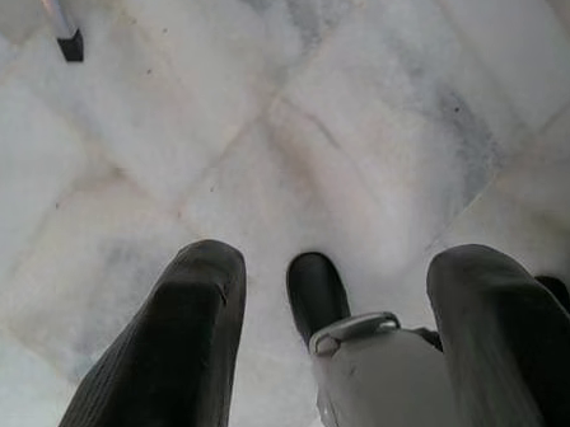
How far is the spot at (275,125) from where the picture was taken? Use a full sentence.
Seen from the camera, the spot at (275,125) lies at a depth of 65.2 cm.
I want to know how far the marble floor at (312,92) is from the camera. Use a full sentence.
The distance from the camera to the marble floor at (312,92) is 65.3 cm.
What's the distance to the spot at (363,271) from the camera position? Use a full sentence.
The spot at (363,271) has a depth from the camera of 65.1 cm.
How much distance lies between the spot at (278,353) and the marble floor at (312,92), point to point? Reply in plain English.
Straight-line distance, the spot at (278,353) to the marble floor at (312,92): 33.4 cm.
